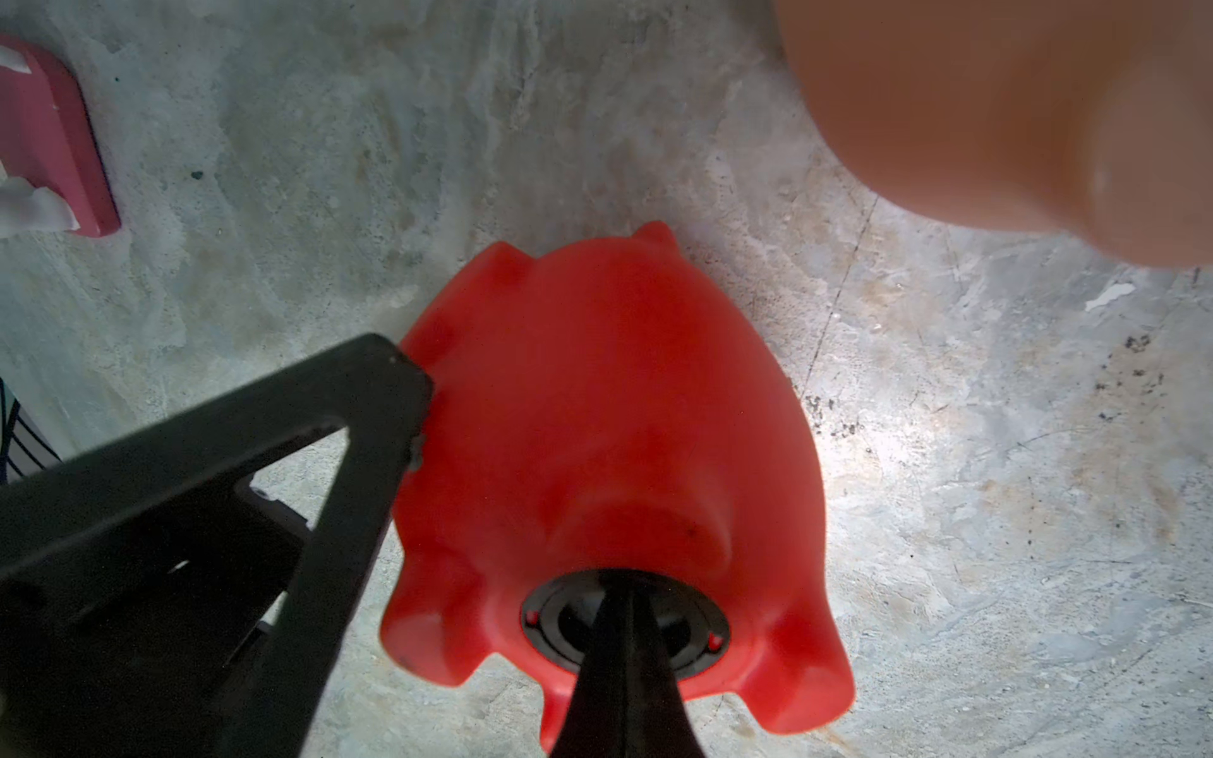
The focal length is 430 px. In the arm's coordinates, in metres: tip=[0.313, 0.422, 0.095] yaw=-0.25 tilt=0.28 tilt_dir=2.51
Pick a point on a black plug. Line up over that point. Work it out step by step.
Black plug: pixel (689, 630)
Spot straight below the gripper: (674, 428)
Gap right in the picture ≈ 0.016 m
Gap up in the picture ≈ 0.007 m, after correcting for the viewing angle (in raw pixels, the point is below the landing spot)
Picture right, in the arm's axes = (cos(yaw), sin(yaw)) = (cos(-0.25), sin(-0.25)) = (0.969, -0.247)
Picture up, in the arm's axes = (-sin(yaw), cos(yaw)) = (0.247, 0.969)
Move = gap right · picture right + gap up · picture up = 0.016 · (0.969, -0.247) + 0.007 · (0.247, 0.969) = (0.017, 0.003) m
Target = tip + move = (0.313, 0.422) + (0.017, 0.003) = (0.330, 0.425) m
Distance to move = √(0.017² + 0.003²) = 0.017 m
Lined up to begin with (within 0.02 m)? 0.017 < 0.02, so yes
